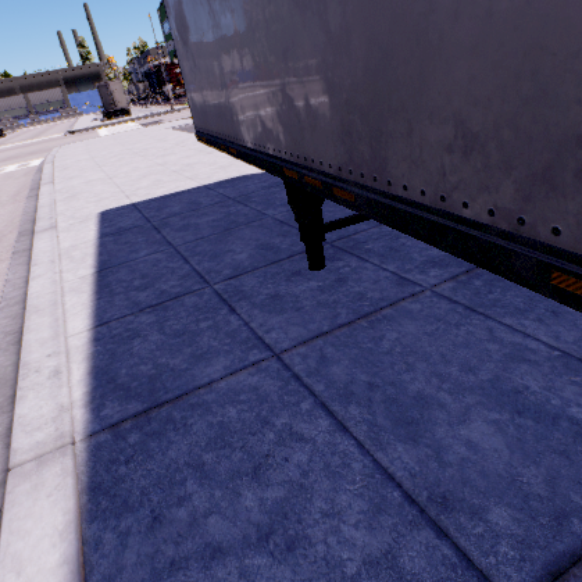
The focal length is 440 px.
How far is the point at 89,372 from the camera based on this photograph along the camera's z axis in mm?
3008

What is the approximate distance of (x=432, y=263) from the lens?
3.64 m

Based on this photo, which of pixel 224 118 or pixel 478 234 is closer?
pixel 478 234

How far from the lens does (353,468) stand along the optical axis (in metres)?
1.97

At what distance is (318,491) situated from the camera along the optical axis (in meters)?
1.89

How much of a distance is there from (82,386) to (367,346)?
1.86 m

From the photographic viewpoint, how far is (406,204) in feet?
6.19

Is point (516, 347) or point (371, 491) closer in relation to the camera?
point (371, 491)

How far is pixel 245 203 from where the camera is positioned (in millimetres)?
6297

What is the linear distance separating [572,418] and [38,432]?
9.02 ft

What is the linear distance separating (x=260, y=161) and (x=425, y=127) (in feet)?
7.21

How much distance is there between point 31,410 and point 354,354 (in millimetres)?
2013

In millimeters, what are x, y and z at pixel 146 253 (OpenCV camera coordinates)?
(-1667, -429, 5065)

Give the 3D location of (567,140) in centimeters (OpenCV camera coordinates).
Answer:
(70, -38, 114)

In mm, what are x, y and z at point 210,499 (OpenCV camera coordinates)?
(-356, 914, 1941)

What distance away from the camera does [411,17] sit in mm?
1523

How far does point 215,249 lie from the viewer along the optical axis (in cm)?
480

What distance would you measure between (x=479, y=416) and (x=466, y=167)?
122 cm

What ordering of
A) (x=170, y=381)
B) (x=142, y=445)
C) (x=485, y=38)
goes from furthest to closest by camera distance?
1. (x=170, y=381)
2. (x=142, y=445)
3. (x=485, y=38)

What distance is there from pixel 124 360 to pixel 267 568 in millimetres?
1884

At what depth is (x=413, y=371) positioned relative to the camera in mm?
2483

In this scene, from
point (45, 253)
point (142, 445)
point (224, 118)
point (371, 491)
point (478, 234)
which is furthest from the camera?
point (45, 253)

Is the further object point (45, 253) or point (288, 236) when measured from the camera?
point (45, 253)
